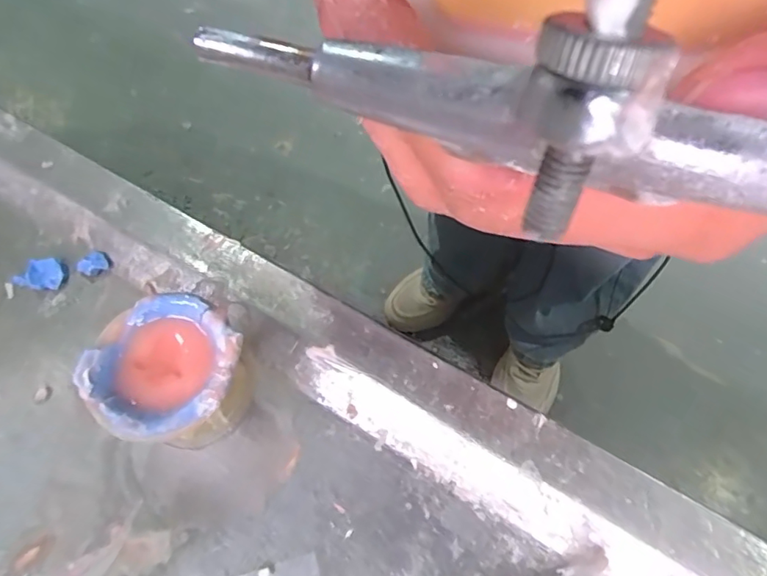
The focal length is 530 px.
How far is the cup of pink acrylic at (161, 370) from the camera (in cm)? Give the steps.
Edges: (72, 379), (251, 381)
True size: about 5.9 cm
Size in the image = sqrt((251 - 72)^2 + (381 - 379)^2) = 179 px
Distance = focal length * true size / size in the image = 530 * 5.9 / 179 = 17.5 cm
